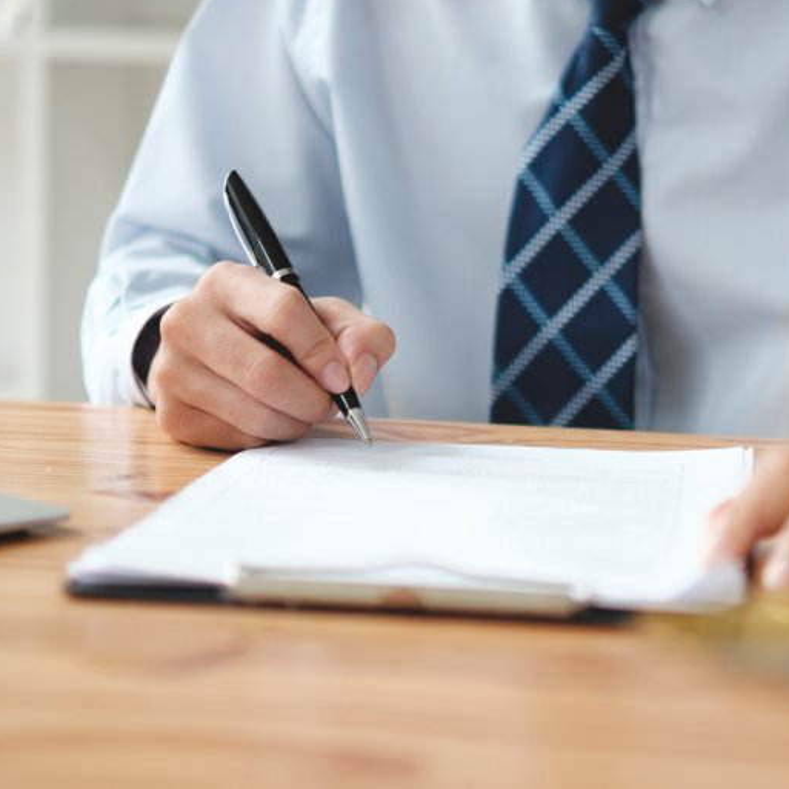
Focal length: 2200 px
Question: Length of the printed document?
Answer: 26.3 cm

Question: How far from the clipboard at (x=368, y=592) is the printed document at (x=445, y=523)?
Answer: 8.1 cm

